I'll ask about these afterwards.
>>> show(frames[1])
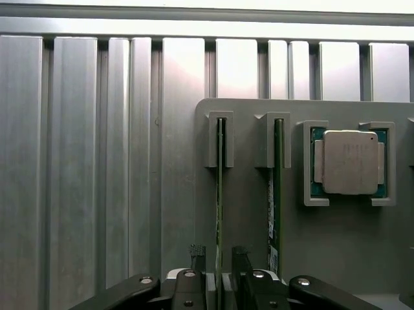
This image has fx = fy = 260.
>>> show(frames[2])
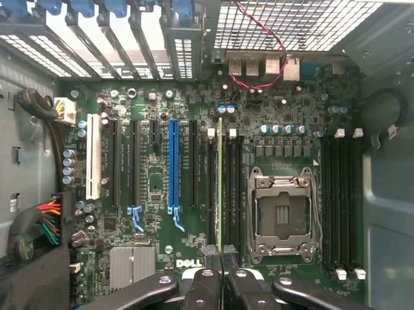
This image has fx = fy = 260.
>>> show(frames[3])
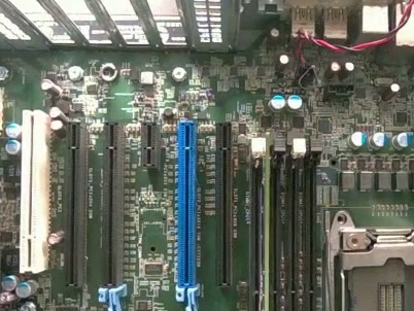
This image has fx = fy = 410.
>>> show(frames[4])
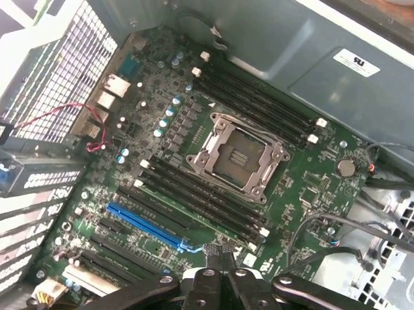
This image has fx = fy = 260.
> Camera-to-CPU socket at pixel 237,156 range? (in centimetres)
29.2 cm
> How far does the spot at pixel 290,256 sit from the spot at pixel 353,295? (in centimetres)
9.9 cm
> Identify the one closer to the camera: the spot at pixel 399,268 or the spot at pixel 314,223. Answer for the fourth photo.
the spot at pixel 399,268
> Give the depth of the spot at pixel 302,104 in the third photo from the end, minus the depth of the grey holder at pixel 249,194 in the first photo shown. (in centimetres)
10.1 cm
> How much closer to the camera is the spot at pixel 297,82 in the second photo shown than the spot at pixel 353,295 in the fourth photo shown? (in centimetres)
4.6 cm
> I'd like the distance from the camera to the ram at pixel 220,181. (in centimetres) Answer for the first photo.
15.6 cm
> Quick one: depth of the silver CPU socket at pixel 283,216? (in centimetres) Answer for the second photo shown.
27.3 cm
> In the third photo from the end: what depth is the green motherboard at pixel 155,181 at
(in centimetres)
27.1 cm
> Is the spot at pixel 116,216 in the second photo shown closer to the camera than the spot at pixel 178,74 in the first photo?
no
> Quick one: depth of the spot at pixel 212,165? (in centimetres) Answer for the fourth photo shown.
28.9 cm
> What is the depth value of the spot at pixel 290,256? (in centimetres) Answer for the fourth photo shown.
28.8 cm
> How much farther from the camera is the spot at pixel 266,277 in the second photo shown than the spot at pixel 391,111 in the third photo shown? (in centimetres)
4.0 cm
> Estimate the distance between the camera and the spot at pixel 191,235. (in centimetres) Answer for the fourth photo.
28.9 cm
